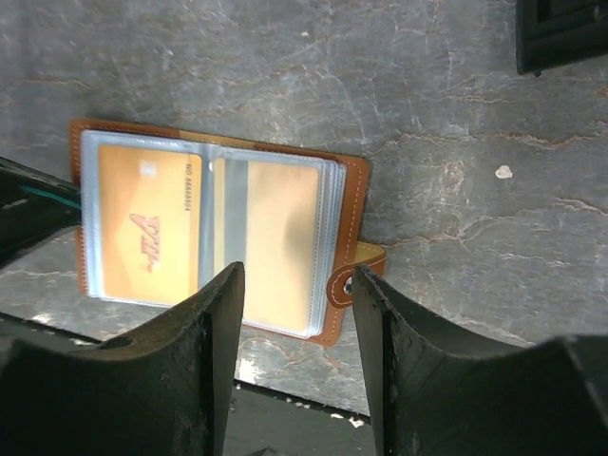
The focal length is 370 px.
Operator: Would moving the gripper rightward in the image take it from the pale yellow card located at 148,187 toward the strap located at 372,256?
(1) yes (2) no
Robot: 1
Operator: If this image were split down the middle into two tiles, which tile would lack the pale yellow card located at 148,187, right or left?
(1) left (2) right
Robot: 2
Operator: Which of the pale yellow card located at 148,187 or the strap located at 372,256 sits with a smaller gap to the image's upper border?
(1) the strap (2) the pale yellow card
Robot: 2
